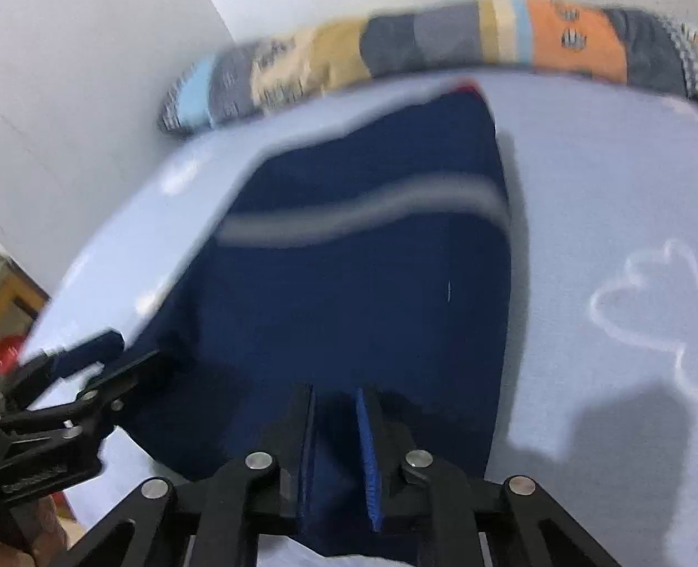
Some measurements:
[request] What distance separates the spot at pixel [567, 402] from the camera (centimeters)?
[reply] Around 16.1 centimeters
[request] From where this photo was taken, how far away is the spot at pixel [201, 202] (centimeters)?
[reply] Around 49.8 centimeters
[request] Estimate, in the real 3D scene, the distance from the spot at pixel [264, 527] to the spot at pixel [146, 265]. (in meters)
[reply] Around 0.465 meters
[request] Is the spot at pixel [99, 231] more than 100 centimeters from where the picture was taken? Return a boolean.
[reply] False
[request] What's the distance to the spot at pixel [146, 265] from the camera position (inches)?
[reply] Around 16.9 inches
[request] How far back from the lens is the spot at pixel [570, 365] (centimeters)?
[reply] Around 17.3 centimeters
